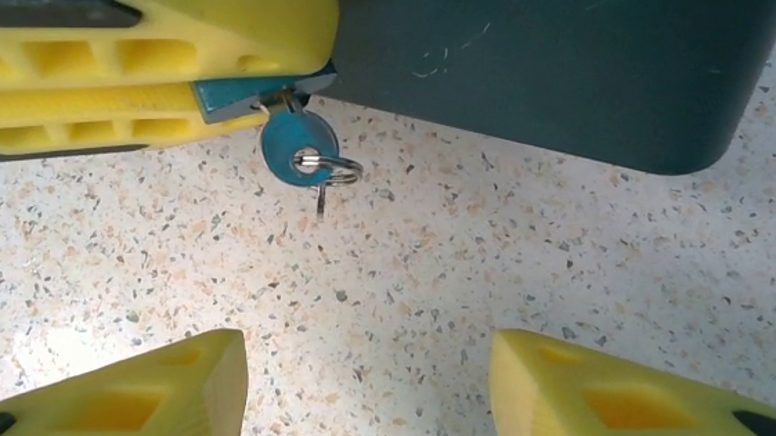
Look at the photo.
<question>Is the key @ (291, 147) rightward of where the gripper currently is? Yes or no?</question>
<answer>No.</answer>
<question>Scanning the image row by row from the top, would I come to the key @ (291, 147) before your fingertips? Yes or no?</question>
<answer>Yes.</answer>
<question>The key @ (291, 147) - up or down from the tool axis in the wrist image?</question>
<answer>up</answer>
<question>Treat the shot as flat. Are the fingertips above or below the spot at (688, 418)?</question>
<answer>Above.</answer>
